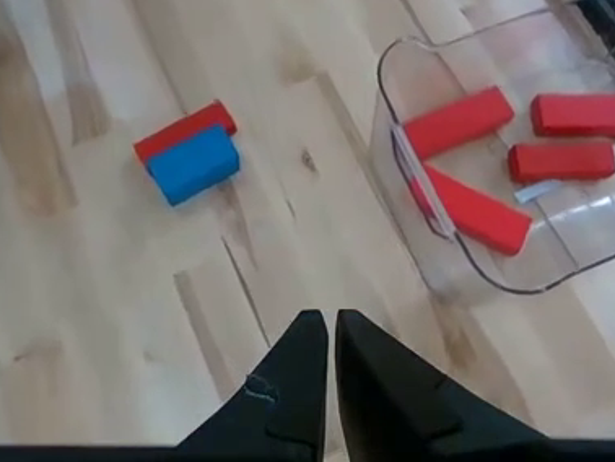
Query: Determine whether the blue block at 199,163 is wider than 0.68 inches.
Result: yes
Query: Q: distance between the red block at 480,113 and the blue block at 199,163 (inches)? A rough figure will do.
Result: approximately 9 inches
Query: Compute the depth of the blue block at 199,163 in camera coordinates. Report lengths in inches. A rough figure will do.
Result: approximately 15 inches
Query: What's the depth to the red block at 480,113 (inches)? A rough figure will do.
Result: approximately 16 inches
